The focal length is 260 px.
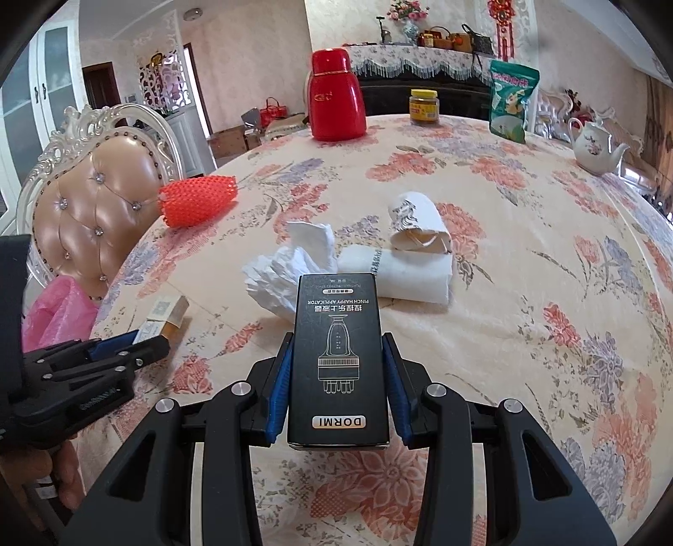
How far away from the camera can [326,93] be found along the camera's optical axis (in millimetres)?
475

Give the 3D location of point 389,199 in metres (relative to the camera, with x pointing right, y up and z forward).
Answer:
(0.067, 0.103, 0.326)

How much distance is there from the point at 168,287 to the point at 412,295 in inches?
10.08

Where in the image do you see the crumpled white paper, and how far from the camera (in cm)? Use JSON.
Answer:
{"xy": [286, 273], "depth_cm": 17.3}

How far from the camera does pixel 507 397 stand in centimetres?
13.3

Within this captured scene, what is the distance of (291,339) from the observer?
0.366 ft

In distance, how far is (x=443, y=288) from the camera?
0.611 ft

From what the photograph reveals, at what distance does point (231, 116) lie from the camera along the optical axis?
10.529ft

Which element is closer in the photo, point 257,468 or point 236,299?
point 257,468

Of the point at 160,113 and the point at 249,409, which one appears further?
the point at 160,113

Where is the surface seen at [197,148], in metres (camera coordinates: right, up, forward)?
(-1.700, 1.569, 2.524)

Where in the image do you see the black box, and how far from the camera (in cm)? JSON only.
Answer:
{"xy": [339, 357], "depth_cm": 10.3}

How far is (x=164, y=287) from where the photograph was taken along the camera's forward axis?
0.252 meters

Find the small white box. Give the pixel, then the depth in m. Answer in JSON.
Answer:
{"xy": [166, 319], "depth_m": 0.179}

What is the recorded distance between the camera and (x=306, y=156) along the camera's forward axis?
0.485 metres

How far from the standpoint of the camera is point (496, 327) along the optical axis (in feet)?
0.568

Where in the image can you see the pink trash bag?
[59, 311]

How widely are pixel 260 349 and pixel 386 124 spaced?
70.4cm

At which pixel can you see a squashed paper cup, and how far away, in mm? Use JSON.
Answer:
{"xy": [417, 227], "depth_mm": 186}

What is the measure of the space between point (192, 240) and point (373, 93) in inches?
83.44

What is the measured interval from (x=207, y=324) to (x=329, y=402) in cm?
16.3

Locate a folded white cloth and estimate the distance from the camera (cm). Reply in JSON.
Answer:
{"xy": [400, 273], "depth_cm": 19.3}

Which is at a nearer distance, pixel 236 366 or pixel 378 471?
pixel 378 471
